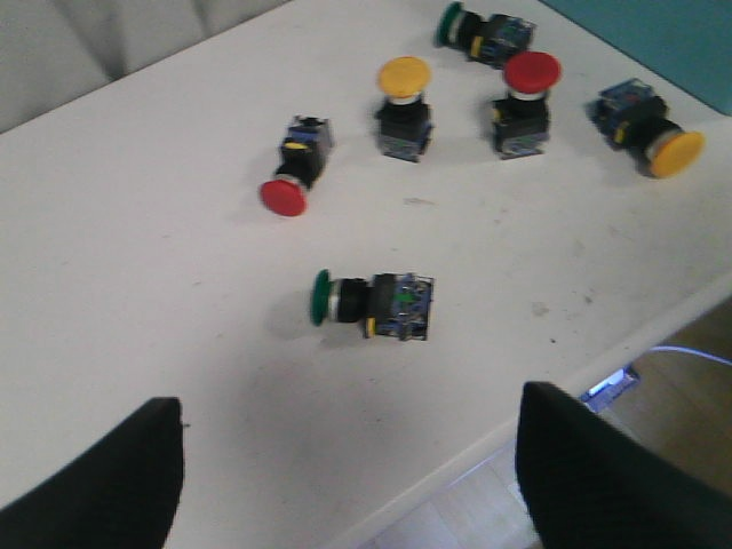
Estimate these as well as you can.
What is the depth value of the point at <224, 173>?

I'd say 46.4cm.

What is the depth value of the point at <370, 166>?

I'd say 45.1cm.

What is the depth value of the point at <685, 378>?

I'd say 119.0cm.

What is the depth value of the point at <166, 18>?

I'd say 53.7cm.

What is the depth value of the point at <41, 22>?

I'd say 47.7cm.

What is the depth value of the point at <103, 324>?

I'd say 40.3cm.

